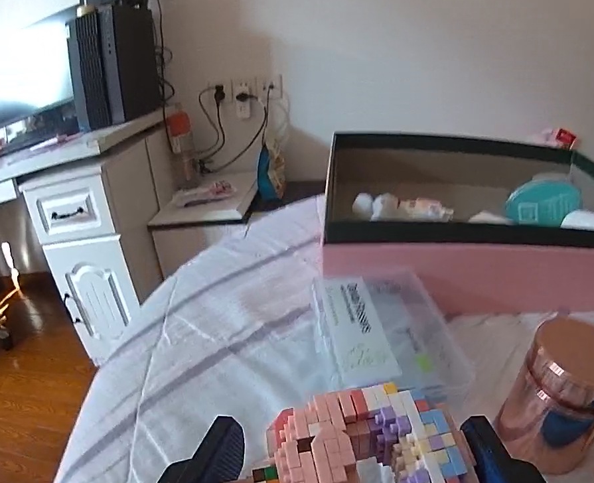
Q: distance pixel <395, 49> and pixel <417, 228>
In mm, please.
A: 1238 millimetres
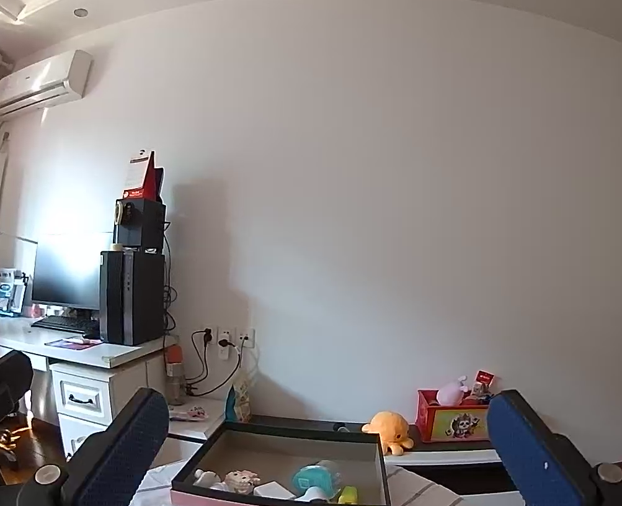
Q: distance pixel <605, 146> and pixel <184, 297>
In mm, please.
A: 2302 millimetres
